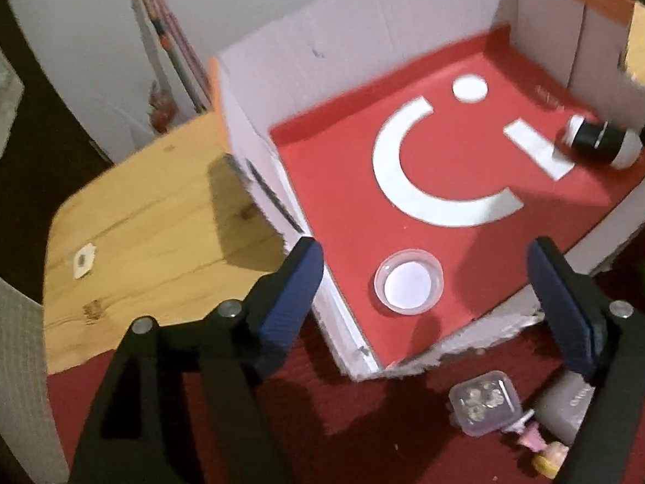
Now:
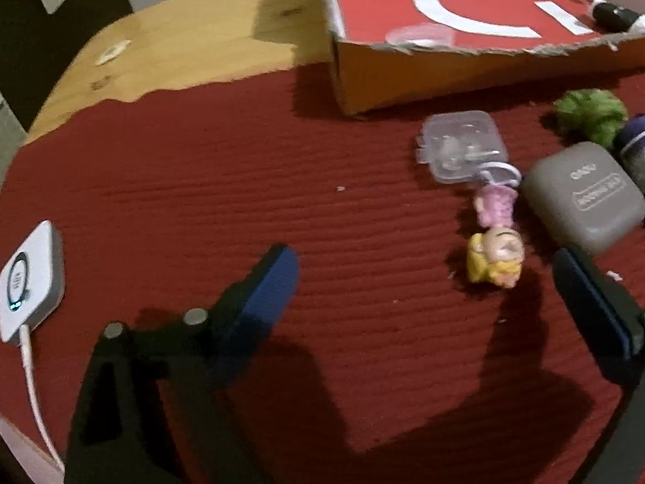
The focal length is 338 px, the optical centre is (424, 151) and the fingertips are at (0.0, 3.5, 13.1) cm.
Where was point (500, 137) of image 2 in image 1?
[512, 384]
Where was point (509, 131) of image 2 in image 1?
[516, 371]
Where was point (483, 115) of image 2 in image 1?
[497, 374]
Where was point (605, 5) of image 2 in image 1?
[585, 131]
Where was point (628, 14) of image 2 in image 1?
[611, 135]
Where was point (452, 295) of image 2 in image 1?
out of view
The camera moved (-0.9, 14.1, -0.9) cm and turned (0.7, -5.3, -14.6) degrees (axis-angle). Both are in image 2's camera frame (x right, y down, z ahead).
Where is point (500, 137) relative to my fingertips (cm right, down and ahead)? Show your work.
Same point in image 1: (512, 384)
Lens distortion: too large to triangulate
Depth ≈ 15.5 cm
Right of the camera = (x - centre x) · depth / focal length = (500 - 424) · 15.5 / 338 = 3.5 cm
Down from the camera = (y - centre y) · depth / focal length = (137 - 151) · 15.5 / 338 = -0.6 cm
From the fingertips = (right, down, depth) - fingertips = (3.5, -0.6, 15.5) - (0.0, 3.5, 13.1) = (3.5, -4.1, 2.4) cm
Between the fingers? no
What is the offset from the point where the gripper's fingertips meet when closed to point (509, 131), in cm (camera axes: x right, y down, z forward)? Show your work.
Same point in image 1: (516, 371)
Lens distortion: too large to triangulate
Depth ≈ 17.0 cm
Right of the camera ≈ 4.4 cm
Down from the camera ≈ -1.1 cm
From the fingertips = (right, down, depth) - fingertips = (4.4, -1.1, 17.0) - (0.0, 3.5, 13.1) = (4.4, -4.6, 3.9) cm
Between the fingers? no
